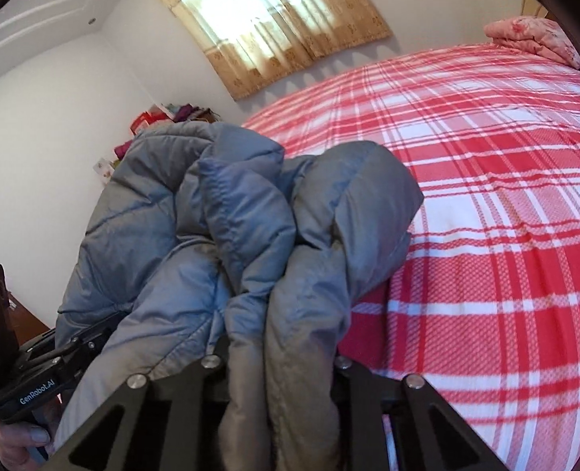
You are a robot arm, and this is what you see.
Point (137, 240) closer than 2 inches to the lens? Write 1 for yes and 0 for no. 0
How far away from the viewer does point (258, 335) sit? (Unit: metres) 0.085
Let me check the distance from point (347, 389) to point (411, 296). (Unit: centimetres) 9.4
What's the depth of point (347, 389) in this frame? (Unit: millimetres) 64
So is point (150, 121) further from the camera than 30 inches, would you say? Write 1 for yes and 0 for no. 1
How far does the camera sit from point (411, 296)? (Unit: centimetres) 13.7
